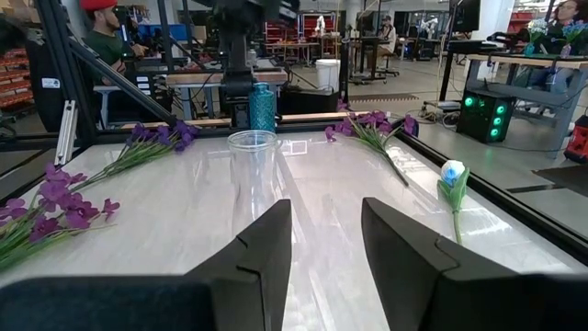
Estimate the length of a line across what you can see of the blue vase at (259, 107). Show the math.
Real span ≈ 5.2 cm
Endpoints: (250, 108), (273, 107)
Span in the image = √((273 - 250)² + (108 - 107)²) = 23 px
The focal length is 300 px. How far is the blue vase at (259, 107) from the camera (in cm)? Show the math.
Depth = focal length × real span / span in the image = 300 × 5.2 / 23 = 67.8 cm
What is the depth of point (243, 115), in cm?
71.4
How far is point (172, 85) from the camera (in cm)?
209.4
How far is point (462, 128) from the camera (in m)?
3.599
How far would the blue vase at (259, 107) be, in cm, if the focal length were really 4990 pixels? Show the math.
Depth = focal length × real span / span in the image = 4990 × 5.2 / 23 = 1128.2 cm
